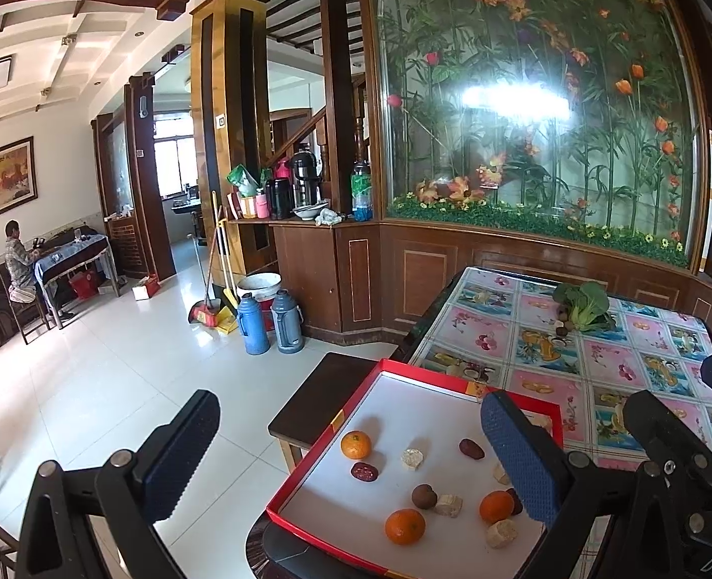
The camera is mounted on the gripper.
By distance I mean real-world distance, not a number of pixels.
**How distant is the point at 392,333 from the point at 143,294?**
2.45 m

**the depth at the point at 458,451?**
0.29 m

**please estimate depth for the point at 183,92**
3.60 m

